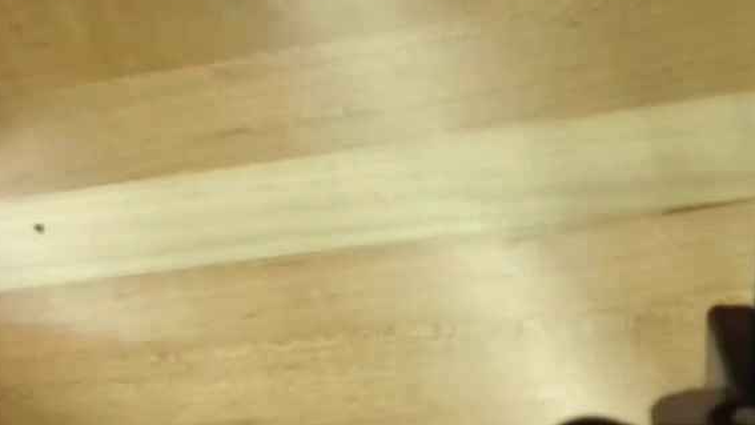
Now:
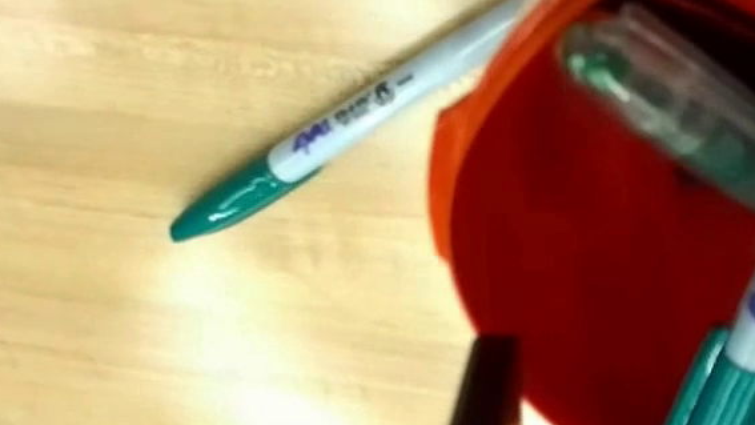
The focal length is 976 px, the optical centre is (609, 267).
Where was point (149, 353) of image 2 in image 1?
out of view
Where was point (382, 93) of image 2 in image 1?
out of view
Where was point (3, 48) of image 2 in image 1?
[538, 342]
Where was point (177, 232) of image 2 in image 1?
out of view
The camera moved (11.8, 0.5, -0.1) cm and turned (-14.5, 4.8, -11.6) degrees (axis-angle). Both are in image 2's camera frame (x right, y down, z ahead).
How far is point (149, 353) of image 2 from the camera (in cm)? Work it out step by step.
Same point in image 1: out of view, so can't triangulate
Estimated depth ~ 33.2 cm
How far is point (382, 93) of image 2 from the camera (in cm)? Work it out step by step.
Same point in image 1: out of view, so can't triangulate
Estimated depth ~ 22.6 cm
